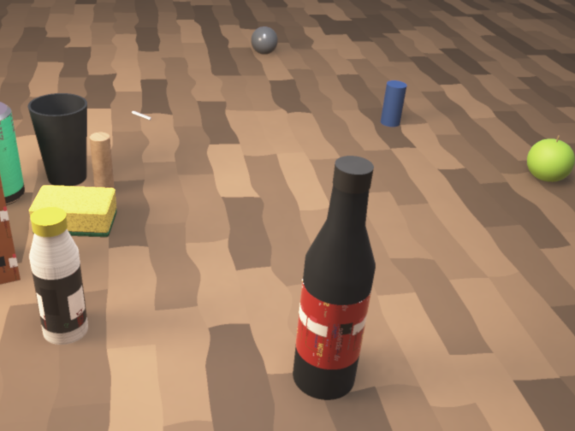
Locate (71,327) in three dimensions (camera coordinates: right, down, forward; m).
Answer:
(-0.209, 0.108, 0.627)

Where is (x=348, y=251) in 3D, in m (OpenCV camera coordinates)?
(0.049, 0.029, 0.520)

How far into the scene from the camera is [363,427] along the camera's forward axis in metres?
0.58

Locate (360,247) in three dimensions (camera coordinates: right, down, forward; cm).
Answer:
(5.9, 2.6, 52.3)

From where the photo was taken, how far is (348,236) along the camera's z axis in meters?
0.52

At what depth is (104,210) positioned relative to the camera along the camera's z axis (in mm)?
772

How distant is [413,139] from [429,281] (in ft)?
1.25

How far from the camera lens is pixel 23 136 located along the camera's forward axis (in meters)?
0.99

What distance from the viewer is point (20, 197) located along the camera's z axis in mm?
841

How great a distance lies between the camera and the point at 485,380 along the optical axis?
636mm

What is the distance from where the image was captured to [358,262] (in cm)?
52.5

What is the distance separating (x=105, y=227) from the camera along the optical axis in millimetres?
780

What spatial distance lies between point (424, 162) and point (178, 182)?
384mm

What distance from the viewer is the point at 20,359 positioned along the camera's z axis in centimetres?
61.5

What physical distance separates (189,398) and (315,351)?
124 mm

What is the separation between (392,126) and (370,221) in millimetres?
310

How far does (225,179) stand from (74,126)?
0.22 m
